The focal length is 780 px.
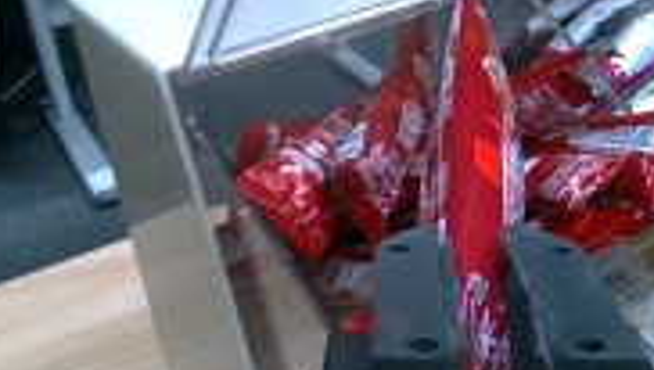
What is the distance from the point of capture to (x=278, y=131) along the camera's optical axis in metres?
0.220

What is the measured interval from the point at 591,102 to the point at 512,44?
56 mm

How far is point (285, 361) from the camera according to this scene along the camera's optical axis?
232 millimetres

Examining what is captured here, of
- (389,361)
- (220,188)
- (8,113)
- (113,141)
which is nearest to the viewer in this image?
(389,361)

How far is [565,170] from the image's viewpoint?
0.209 metres

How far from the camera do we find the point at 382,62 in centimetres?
24.7

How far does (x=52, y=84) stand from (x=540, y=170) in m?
1.743

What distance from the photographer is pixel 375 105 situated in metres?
0.225

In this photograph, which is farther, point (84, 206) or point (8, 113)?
point (8, 113)

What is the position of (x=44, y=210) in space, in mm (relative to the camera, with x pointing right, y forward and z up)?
(-576, 1655, -55)

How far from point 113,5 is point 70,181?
62.26 inches

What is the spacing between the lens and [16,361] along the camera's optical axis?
0.456m

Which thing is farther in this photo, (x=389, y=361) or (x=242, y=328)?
(x=242, y=328)

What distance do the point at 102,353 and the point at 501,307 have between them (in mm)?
403

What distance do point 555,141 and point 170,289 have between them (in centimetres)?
13.7

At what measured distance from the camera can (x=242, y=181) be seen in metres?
0.194

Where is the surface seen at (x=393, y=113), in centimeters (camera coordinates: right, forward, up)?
(1.9, 22.0, 2.0)

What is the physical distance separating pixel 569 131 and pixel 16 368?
1.145ft

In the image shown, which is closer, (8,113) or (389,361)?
(389,361)

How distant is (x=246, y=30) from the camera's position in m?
0.185

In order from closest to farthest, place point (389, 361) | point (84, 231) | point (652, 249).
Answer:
point (389, 361) < point (652, 249) < point (84, 231)

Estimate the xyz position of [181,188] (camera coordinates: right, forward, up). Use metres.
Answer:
(-0.039, 0.218, -0.001)

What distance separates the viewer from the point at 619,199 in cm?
21.1
